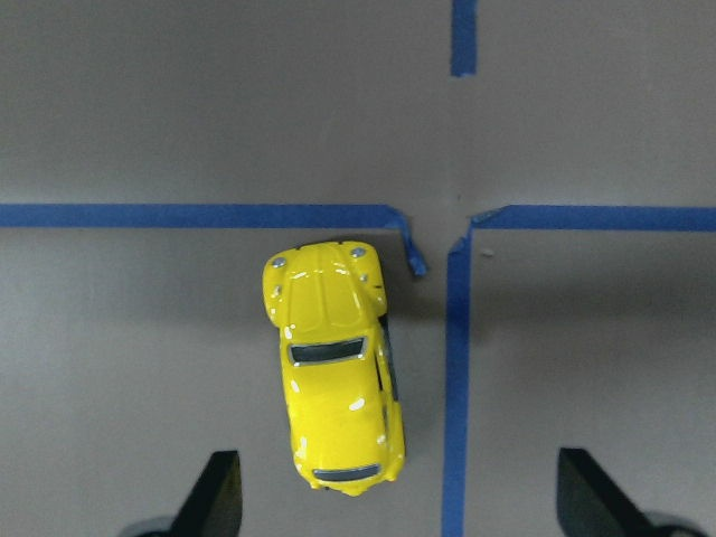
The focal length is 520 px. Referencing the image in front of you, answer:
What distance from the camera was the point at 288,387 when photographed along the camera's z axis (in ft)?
0.646

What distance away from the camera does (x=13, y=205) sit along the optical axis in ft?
0.724

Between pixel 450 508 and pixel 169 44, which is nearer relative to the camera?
pixel 169 44

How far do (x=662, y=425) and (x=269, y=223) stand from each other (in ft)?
0.634

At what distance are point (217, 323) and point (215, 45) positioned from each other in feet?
0.380

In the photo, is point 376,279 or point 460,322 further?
point 460,322

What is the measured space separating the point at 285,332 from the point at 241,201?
6.0 cm

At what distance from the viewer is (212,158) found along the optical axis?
0.706 ft

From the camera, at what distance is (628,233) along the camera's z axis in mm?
214

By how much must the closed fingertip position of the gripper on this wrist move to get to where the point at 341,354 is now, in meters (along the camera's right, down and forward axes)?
(-0.020, -0.026, 0.033)

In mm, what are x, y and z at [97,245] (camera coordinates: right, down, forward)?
(-114, -10, 222)

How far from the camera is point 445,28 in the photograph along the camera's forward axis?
0.205 meters

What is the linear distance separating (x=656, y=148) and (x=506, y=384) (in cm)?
11.5

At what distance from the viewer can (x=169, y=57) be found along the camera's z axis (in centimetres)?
21.0

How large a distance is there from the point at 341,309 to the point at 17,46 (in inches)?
6.75

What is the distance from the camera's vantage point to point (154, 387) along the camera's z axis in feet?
0.760

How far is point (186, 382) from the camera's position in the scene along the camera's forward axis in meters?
0.231

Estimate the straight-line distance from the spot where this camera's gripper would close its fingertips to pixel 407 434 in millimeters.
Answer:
73

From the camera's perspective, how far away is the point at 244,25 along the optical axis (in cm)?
20.7

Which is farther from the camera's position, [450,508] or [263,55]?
[450,508]

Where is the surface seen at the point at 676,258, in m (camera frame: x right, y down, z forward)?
(0.131, -0.004, 0.215)

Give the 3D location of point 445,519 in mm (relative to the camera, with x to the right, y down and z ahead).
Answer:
(38, 115, 237)

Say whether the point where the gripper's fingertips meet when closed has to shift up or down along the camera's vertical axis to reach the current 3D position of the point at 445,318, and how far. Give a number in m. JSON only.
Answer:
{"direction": "up", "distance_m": 0.037}

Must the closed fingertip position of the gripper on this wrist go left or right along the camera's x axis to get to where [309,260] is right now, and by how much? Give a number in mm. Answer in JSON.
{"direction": "left", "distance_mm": 33}

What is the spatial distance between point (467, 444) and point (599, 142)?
0.461ft
